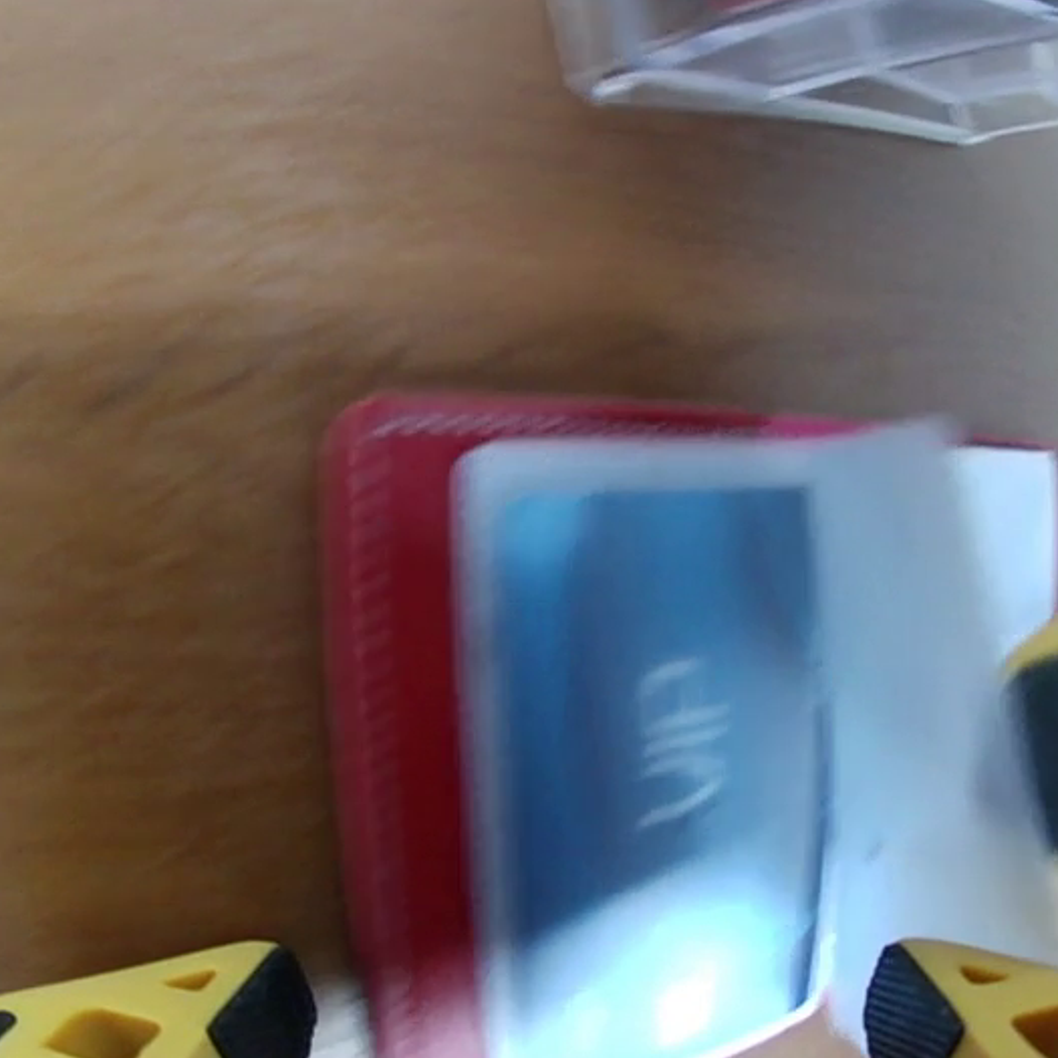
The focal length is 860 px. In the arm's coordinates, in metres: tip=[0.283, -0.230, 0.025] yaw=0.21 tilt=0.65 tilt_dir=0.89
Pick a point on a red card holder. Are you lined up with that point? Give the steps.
Red card holder: at (402, 734)
Where the gripper would land if lowered straight down: (569, 933)
Error right in the picture ≈ -0.020 m
Error up in the picture ≈ 0.030 m
Picture right, in the arm's axes = (cos(yaw), sin(yaw)) = (cos(0.21), sin(0.21)) = (0.978, 0.208)
Picture up, in the arm's axes = (-sin(yaw), cos(yaw)) = (-0.208, 0.978)
Move = error right × picture right + error up × picture up = -0.020 × (0.978, 0.208) + 0.030 × (-0.208, 0.978) = (-0.026, 0.025) m
Goal = tip + move = (0.283, -0.230) + (-0.026, 0.025) = (0.257, -0.205) m
Length of the move = √((-0.026)² + 0.025²) = 0.036 m
Lined up (within 0.02 m)? 0.036 ≥ 0.02, so no
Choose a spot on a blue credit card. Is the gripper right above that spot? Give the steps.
Blue credit card: at (657, 734)
Where the gripper would land if lowered straight down: (569, 933)
Error right in the picture ≈ 0.012 m
Error up in the picture ≈ 0.025 m
Picture right, in the arm's axes = (cos(yaw), sin(yaw)) = (cos(0.21), sin(0.21)) = (0.978, 0.208)
Picture up, in the arm's axes = (-sin(yaw), cos(yaw)) = (-0.208, 0.978)
Move = error right × picture right + error up × picture up = 0.012 × (0.978, 0.208) + 0.025 × (-0.208, 0.978) = (0.007, 0.027) m
Goal = tip + move = (0.283, -0.230) + (0.007, 0.027) = (0.290, -0.203) m
Length of the move = √(0.007² + 0.027²) = 0.028 m
Lined up (within 0.02 m)? 0.028 ≥ 0.02, so no
